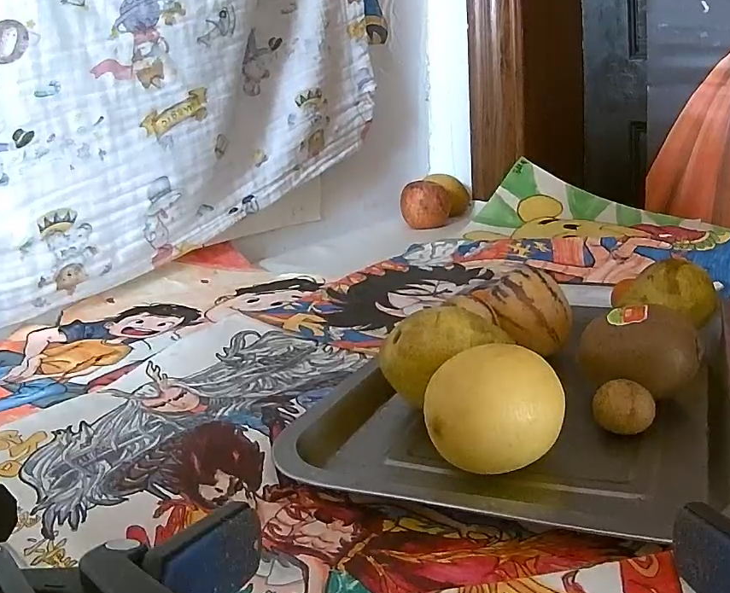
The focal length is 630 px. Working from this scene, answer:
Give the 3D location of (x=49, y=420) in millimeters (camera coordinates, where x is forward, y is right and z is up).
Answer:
(328, -182, -65)

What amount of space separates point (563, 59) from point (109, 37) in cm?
64.7

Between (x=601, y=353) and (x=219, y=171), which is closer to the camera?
(x=601, y=353)

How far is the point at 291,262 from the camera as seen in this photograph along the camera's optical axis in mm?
659

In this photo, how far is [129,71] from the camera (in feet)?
1.595

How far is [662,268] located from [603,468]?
0.163 metres

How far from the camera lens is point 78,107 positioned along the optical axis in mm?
458

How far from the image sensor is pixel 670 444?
0.850ft

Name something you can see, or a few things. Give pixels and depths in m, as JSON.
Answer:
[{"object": "kiwi", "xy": [641, 351], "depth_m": 0.281}, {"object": "striped fruit", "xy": [528, 309], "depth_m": 0.356}, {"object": "apple", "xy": [426, 204], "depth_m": 0.762}, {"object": "small brown round fruit", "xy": [624, 407], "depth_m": 0.267}]

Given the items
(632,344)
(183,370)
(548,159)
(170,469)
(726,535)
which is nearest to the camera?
(726,535)

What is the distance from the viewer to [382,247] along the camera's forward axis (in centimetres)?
70.2

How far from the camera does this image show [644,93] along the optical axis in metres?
0.884

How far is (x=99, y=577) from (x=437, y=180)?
30.51 inches

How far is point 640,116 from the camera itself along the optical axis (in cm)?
89.7

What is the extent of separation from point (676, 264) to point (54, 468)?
36.2 centimetres

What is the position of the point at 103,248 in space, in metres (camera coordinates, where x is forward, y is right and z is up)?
(0.499, -0.218, 0.042)

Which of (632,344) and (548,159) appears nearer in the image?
(632,344)

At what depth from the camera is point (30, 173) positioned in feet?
1.429
